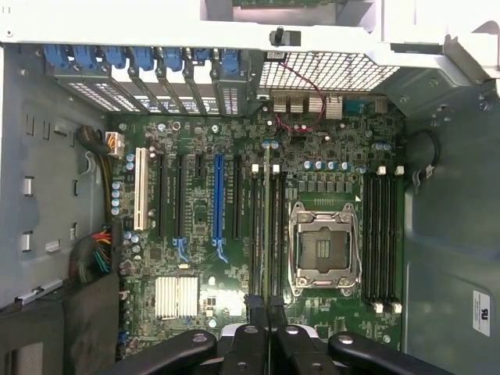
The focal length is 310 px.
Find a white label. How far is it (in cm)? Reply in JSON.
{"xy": [481, 314], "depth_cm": 22.9}
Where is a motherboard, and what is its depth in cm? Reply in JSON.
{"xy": [200, 183], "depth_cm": 33.7}
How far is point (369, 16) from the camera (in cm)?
36.1
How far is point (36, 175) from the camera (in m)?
0.221
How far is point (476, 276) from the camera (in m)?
0.235
